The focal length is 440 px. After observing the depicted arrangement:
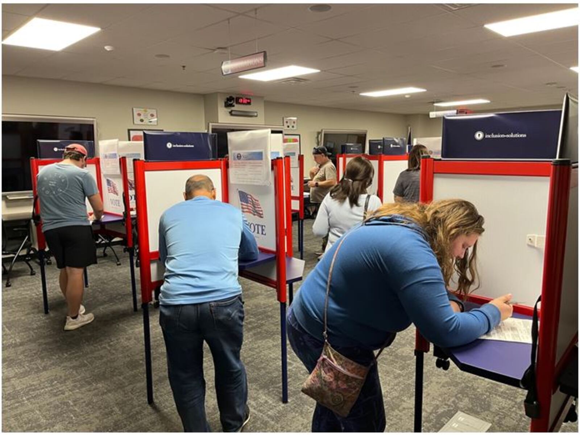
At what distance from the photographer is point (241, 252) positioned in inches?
87.8

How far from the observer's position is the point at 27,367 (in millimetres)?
2811

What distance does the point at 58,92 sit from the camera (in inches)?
241

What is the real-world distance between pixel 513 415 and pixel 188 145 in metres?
2.29

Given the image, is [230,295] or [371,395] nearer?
[371,395]

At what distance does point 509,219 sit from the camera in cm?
156

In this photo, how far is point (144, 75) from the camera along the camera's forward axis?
5867 mm

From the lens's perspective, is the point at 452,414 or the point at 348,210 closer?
the point at 452,414

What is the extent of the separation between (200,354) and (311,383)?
737 mm

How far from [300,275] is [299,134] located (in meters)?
7.50

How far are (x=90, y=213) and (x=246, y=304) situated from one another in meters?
1.62

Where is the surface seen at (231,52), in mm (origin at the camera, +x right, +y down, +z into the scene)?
(-620, -1750, 4645)

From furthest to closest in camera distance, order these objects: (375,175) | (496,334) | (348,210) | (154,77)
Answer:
1. (154,77)
2. (375,175)
3. (348,210)
4. (496,334)

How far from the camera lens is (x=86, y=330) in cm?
338

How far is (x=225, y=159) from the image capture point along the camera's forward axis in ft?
8.82

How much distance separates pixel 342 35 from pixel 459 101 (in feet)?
20.8

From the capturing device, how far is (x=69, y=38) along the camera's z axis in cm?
407

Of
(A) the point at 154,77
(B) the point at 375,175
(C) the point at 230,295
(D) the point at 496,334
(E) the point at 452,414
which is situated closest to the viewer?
(D) the point at 496,334

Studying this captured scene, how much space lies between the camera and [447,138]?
67.1 inches

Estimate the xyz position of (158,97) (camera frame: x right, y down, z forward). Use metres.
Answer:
(-2.15, -1.97, 7.18)

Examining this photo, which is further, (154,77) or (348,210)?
(154,77)

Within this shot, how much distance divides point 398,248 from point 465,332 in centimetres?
32

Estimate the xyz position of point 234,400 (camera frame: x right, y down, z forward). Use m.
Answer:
(-0.25, 0.84, 2.02)
